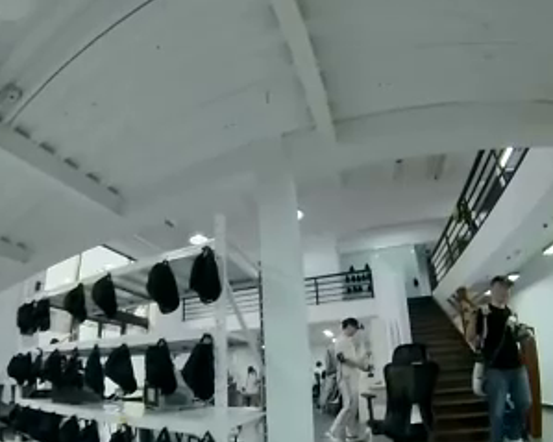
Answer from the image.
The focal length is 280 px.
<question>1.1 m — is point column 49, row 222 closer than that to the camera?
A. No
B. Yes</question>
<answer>A.</answer>
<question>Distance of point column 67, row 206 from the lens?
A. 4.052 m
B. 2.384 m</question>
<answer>B.</answer>
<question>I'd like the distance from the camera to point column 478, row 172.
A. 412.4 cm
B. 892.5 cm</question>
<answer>A.</answer>
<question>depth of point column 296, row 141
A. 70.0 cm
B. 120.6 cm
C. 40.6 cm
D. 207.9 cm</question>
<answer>D.</answer>
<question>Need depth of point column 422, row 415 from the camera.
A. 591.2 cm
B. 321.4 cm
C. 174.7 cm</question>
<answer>C.</answer>
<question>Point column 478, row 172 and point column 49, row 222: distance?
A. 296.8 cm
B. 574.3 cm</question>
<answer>B.</answer>
